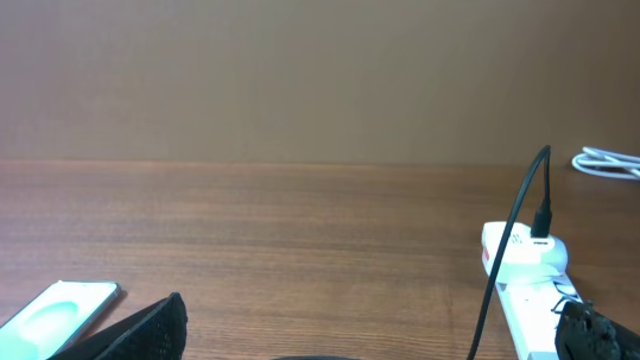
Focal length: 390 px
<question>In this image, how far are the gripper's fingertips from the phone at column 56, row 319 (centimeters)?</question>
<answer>36.6</answer>
